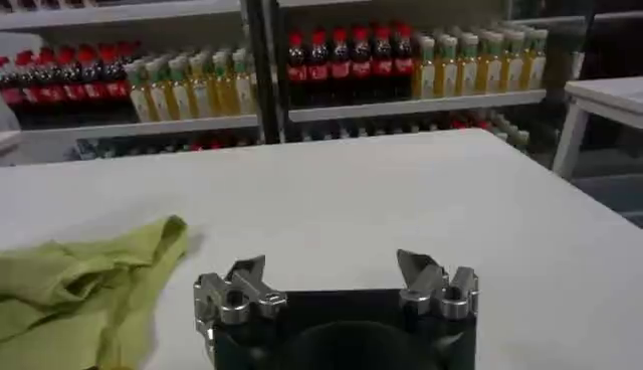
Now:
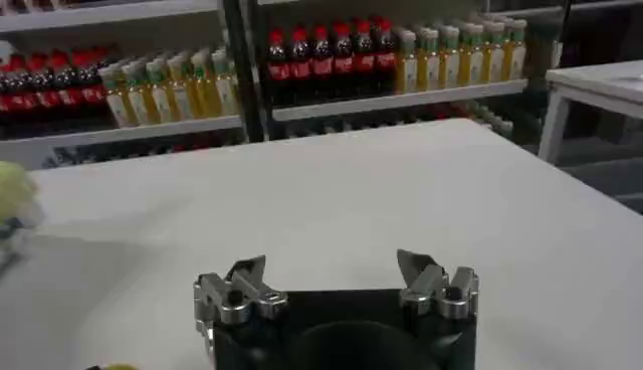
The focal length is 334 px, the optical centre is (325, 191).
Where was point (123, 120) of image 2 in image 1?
[144, 115]
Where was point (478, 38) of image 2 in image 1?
[497, 47]
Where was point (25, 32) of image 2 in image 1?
[56, 27]
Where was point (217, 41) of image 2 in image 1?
[238, 41]
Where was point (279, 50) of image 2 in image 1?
[298, 52]
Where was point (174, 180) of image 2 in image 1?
[194, 178]
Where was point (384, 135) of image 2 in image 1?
[397, 142]
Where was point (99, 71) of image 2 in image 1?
[124, 67]
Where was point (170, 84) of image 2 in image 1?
[191, 82]
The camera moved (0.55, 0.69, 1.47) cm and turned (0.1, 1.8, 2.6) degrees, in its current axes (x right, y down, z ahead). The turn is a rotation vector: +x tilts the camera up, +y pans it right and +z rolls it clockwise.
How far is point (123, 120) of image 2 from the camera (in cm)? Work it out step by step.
In image 1: (144, 115)
Lens distortion: small
With the camera's turn undone = (144, 115) rotated by (-0.1, -1.8, -2.6) degrees = (127, 123)
Parallax in x = 127 - 123 = 4 px, too small to triangulate
Estimated depth ≈ 110.9 cm
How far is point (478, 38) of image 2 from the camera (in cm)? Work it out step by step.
In image 1: (497, 47)
Lens distortion: small
With the camera's turn undone = (497, 47) rotated by (-0.1, -1.8, -2.6) degrees = (477, 43)
Parallax in y = 43 - 38 = 5 px, too small to triangulate
Estimated depth ≈ 107.0 cm
